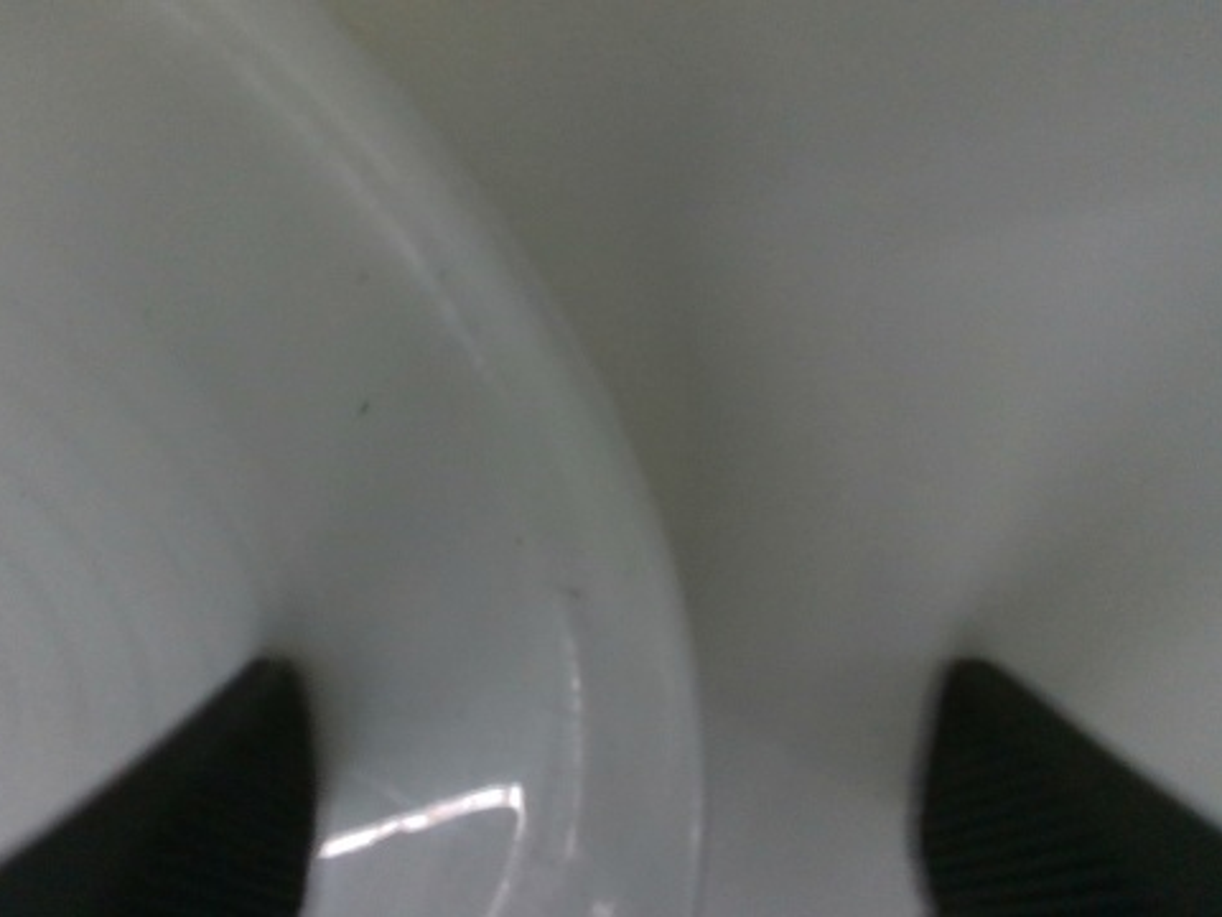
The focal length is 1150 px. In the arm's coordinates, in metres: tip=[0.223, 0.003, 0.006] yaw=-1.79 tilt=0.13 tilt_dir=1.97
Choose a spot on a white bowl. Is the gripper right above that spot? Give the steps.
White bowl: pixel (42, 510)
Spot straight below the gripper: (620, 732)
Gap right in the picture ≈ -0.056 m
Gap up in the picture ≈ 0.026 m
Picture right, in the arm's axes = (cos(yaw), sin(yaw)) = (cos(-1.79), sin(-1.79)) = (-0.217, -0.976)
Picture up, in the arm's axes = (-sin(yaw), cos(yaw)) = (0.976, -0.217)
Move = gap right × picture right + gap up × picture up = -0.056 × (-0.217, -0.976) + 0.026 × (0.976, -0.217) = (0.038, 0.049) m
Target = tip + move = (0.223, 0.003) + (0.038, 0.049) = (0.261, 0.052) m
Length of the move = √(0.038² + 0.049²) = 0.062 m
Lined up (within 0.02 m)? 0.062 ≥ 0.02, so no
